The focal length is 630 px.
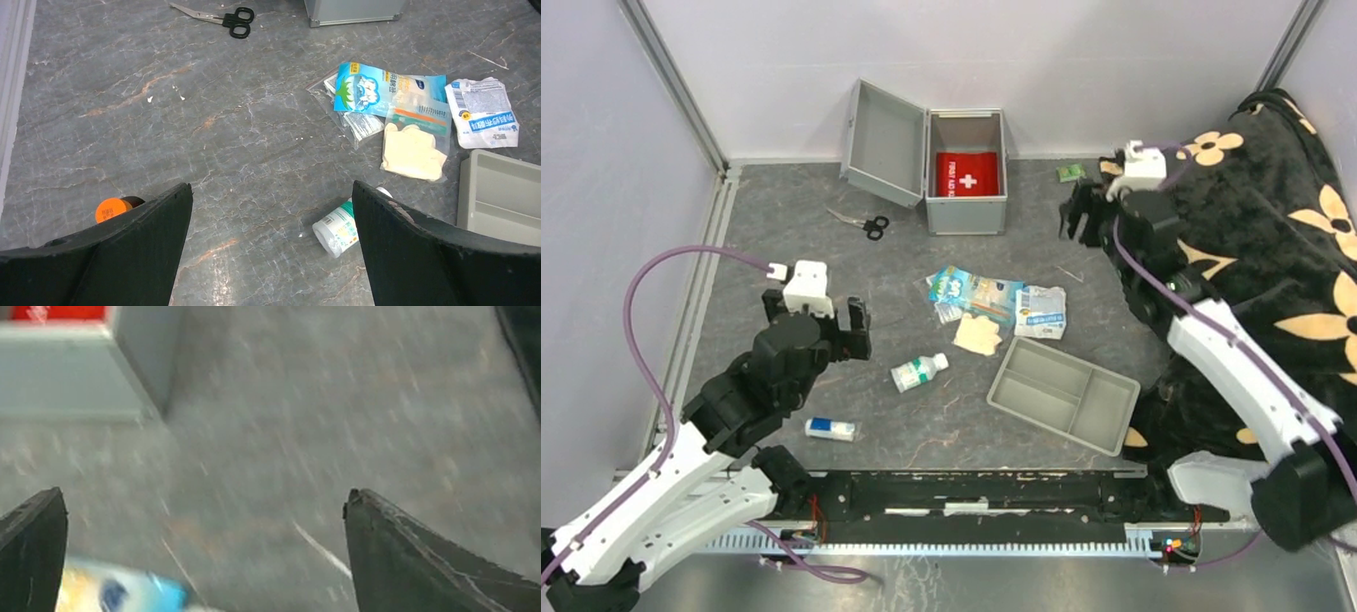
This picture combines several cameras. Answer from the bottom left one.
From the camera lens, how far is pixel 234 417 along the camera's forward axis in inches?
17.93

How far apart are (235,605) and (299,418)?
136mm

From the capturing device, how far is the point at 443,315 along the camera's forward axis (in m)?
0.469

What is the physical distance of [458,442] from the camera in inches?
16.93

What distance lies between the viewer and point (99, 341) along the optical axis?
1.183 ft

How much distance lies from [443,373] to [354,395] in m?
0.062

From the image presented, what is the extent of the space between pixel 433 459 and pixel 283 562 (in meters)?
0.120

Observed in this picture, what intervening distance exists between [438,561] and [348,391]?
0.359 metres

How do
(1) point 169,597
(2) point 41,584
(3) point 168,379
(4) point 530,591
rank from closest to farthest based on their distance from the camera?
(4) point 530,591, (2) point 41,584, (1) point 169,597, (3) point 168,379

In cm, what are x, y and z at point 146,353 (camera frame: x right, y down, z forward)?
(-8.4, -7.2, 41.8)

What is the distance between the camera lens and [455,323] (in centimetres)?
46.6

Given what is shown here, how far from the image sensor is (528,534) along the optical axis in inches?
15.88

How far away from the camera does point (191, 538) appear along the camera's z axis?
0.424 m

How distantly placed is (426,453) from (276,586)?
0.133 meters

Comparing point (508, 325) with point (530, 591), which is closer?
point (530, 591)

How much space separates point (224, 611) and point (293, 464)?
10.9 centimetres

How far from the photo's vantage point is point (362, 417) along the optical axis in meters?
0.445

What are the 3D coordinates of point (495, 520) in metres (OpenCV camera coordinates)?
(0.139, 0.038, 0.408)

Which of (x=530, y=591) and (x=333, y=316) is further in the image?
(x=333, y=316)

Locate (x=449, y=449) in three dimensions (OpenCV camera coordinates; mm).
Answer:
(117, -7, 429)

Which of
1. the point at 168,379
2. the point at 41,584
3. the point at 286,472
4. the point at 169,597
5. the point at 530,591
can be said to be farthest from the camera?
the point at 168,379

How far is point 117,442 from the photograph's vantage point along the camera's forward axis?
45.9cm

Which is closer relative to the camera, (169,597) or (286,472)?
(169,597)
